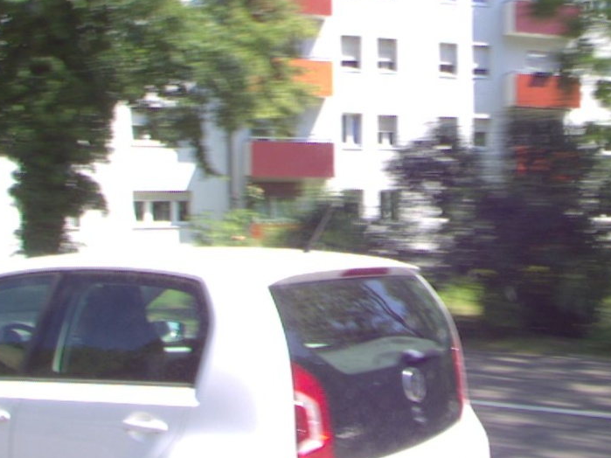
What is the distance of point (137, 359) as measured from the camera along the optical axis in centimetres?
319

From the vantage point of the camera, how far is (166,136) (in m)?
15.9

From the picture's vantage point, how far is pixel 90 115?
14.9 m

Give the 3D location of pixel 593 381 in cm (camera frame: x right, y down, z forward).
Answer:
(268, 136, 773)

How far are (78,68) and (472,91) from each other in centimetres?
1990

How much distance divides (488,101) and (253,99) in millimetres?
18934

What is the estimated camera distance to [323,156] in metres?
29.6

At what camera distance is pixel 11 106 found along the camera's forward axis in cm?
1469

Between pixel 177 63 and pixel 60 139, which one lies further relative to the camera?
pixel 177 63

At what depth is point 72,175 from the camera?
1581cm

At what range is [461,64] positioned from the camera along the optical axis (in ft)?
106

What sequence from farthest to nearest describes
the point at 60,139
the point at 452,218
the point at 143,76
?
the point at 60,139 > the point at 143,76 > the point at 452,218

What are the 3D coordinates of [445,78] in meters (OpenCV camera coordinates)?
(5.28, -5.43, 31.93)

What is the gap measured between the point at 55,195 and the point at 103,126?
144 centimetres

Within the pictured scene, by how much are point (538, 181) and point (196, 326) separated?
885 cm

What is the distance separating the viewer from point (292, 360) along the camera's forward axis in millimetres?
2829

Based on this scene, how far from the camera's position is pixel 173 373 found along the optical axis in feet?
10.8

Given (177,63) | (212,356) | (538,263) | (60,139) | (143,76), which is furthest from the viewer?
(177,63)

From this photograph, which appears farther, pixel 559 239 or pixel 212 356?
pixel 559 239

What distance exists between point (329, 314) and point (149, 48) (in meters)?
12.3

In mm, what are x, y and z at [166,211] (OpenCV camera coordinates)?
(-4702, -567, 30013)

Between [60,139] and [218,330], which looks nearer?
[218,330]

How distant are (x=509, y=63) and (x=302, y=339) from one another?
31.6m
